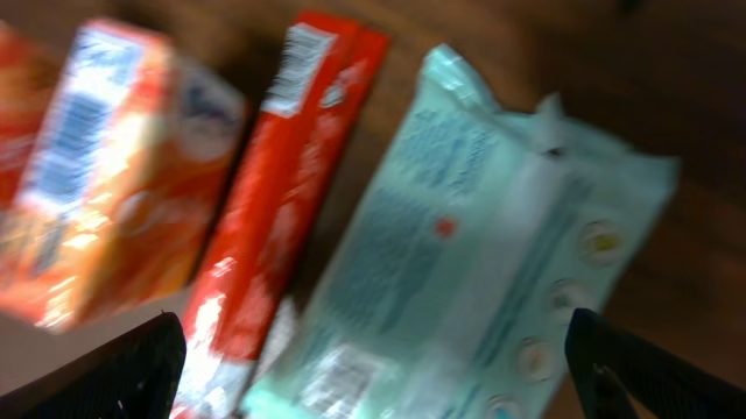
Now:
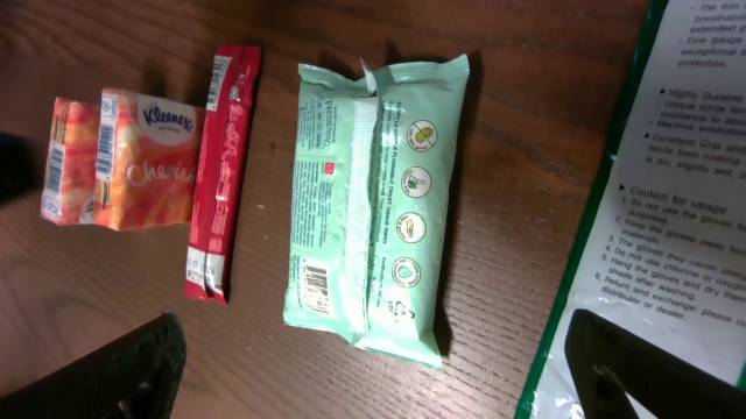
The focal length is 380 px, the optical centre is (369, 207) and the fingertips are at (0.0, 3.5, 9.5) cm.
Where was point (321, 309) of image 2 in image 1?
out of view
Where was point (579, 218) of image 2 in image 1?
out of view
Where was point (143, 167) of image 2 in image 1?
[154, 198]
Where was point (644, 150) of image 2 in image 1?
out of view
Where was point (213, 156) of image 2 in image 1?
[270, 191]
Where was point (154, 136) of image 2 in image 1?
[186, 142]
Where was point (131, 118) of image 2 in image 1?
[163, 98]
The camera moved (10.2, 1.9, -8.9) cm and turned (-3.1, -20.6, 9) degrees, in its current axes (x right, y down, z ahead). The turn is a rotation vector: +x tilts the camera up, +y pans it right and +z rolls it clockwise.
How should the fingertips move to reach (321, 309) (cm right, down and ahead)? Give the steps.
Match in image 1: out of view, so can't triangulate
Depth ≈ 18.0 cm
Right of the camera = (x - centre x) · depth / focal length = (321 - 369) · 18.0 / 380 = -2.3 cm
Down from the camera = (y - centre y) · depth / focal length = (309 - 207) · 18.0 / 380 = 4.8 cm
Offset = (right, down, depth) - fingertips = (-2.3, 4.8, 18.0) - (0.0, 3.5, 9.5) = (-2.3, 1.3, 8.5) cm
Would the fingertips close on that exact spot? no
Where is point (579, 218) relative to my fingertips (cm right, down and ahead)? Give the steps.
Match in image 1: out of view, so can't triangulate
Depth ≈ 14.4 cm
Right of the camera = (x - centre x) · depth / focal length = (579 - 369) · 14.4 / 380 = 8.0 cm
Down from the camera = (y - centre y) · depth / focal length = (218 - 207) · 14.4 / 380 = 0.4 cm
Offset = (right, down, depth) - fingertips = (8.0, 0.4, 14.4) - (0.0, 3.5, 9.5) = (8.0, -3.1, 4.9) cm
Would the fingertips close on that exact spot? no
